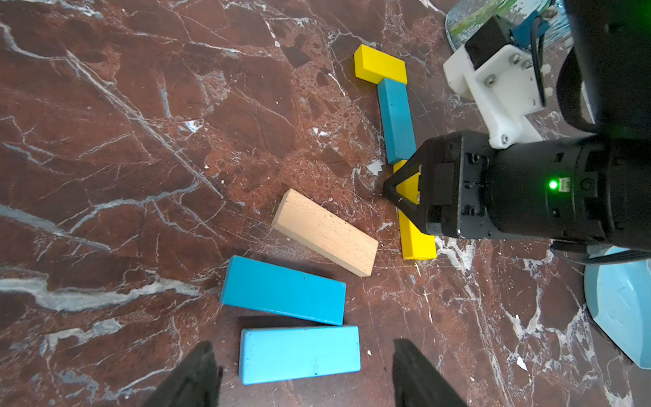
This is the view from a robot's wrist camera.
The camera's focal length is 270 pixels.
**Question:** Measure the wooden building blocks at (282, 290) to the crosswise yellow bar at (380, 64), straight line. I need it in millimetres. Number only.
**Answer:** 246

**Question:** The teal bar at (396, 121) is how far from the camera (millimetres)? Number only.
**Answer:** 294

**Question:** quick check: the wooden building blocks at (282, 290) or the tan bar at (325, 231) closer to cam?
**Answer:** wooden building blocks

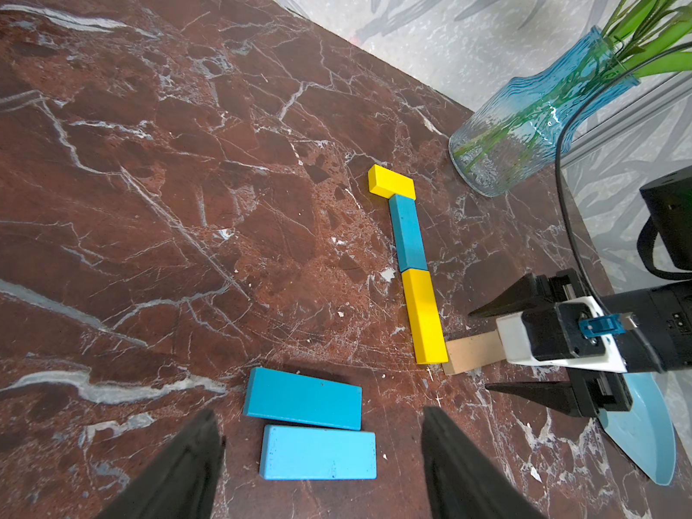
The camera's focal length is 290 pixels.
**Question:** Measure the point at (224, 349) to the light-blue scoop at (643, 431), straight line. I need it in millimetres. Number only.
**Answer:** 606

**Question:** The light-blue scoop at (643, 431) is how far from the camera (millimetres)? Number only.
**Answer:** 467

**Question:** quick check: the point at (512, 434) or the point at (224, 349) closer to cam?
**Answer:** point at (224, 349)

